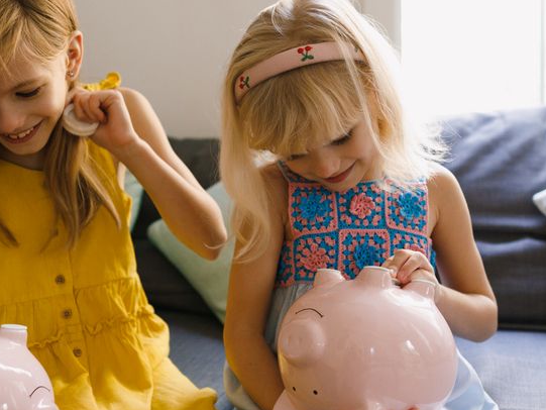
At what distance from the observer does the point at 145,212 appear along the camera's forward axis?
85.5 inches

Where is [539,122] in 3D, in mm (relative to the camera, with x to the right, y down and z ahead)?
(583, -180, 2024)

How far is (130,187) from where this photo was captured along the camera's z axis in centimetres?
214

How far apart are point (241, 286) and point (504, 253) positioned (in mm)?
818

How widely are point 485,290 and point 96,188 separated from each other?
0.58 metres

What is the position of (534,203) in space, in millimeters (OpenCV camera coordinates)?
(545, -2, 1920)

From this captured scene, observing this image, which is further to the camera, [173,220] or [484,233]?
[484,233]

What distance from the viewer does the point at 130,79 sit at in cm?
262

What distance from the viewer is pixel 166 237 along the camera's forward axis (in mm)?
2011

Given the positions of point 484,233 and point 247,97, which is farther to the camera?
point 484,233

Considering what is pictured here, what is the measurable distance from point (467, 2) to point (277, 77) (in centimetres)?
142

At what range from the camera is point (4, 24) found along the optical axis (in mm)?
1123

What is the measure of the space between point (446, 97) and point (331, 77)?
1369mm

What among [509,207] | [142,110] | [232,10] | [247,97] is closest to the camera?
[247,97]

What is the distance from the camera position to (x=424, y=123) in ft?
4.27

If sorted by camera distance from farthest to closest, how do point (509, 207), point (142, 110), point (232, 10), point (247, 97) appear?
point (232, 10)
point (509, 207)
point (142, 110)
point (247, 97)

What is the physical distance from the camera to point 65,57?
1238 mm

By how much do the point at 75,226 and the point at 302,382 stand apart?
1.53 feet

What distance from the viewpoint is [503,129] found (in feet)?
6.63

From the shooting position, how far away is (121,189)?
1387mm

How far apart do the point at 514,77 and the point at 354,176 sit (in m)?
1.31

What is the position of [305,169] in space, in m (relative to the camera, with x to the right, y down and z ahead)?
(0.04, -0.05, 1.19)

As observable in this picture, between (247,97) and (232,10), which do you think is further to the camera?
(232,10)
